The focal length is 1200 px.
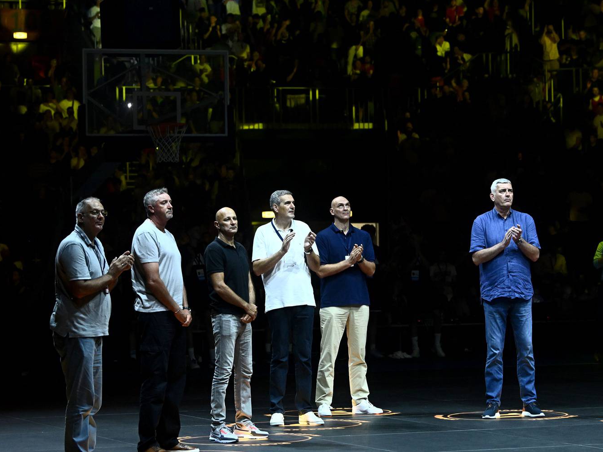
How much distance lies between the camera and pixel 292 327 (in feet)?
39.3

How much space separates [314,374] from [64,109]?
7383mm

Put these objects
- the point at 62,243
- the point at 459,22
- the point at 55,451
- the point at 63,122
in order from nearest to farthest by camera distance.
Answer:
the point at 62,243, the point at 55,451, the point at 63,122, the point at 459,22

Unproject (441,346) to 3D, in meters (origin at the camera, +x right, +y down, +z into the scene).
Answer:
(2.40, 2.06, 20.48)

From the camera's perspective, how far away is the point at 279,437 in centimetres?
1075

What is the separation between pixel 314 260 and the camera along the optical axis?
12.2 metres

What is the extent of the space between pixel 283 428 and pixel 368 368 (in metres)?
6.66

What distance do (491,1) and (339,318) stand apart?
15485mm

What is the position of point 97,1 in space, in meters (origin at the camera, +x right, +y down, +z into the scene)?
(-3.90, -4.30, 23.16)

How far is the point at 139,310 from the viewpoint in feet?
30.6

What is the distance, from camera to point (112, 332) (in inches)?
734

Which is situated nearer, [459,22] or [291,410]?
[291,410]

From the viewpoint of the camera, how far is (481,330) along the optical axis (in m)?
20.4

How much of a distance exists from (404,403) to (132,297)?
6.52 metres

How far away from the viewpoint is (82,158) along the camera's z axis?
852 inches

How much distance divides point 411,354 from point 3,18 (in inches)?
419

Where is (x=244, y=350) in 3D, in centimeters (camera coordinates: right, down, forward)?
(-50, 111, 1068)

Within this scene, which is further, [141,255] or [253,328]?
[253,328]

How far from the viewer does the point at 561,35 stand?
27.2 meters

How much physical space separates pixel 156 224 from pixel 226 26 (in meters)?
15.1

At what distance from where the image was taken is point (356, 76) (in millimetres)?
24293

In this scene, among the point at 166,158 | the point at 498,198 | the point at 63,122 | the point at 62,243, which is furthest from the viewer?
the point at 63,122

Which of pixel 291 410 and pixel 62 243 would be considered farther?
pixel 291 410
